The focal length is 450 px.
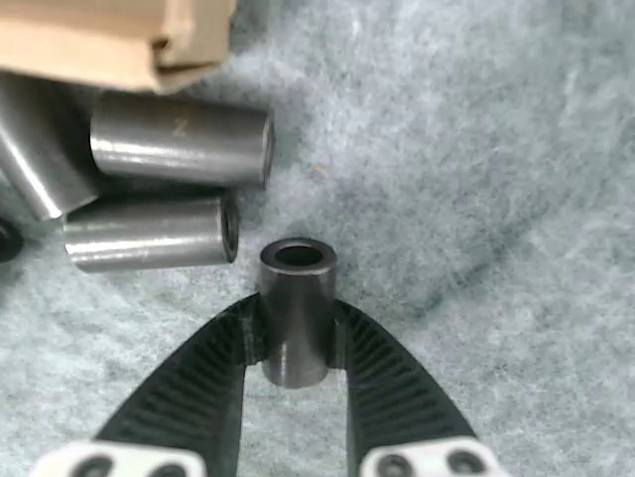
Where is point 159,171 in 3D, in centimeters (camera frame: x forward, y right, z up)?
(9.2, -3.5, 1.4)

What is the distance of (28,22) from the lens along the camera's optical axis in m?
0.057

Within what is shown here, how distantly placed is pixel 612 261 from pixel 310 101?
87 millimetres

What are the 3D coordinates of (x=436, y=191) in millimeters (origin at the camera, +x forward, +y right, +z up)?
(109, 27, 12)

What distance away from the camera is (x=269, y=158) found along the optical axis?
3.91 inches

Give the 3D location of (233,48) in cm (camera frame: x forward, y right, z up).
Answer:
(9.7, -2.0, 4.1)

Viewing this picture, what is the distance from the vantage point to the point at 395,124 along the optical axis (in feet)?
0.340

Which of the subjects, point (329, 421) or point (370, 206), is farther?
point (329, 421)

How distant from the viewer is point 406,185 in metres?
0.109

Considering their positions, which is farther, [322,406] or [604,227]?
[322,406]

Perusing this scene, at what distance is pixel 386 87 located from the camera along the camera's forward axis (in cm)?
10.1

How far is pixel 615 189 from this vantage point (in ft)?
0.356

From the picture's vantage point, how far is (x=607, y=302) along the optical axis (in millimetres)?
120

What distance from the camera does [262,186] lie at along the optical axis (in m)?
0.096

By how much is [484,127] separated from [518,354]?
0.212 feet

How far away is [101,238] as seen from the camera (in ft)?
0.315

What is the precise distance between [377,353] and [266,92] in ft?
0.209

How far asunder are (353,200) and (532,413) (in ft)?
0.282

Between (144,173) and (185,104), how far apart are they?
0.66 inches

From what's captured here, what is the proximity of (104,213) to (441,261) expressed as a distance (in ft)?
0.265
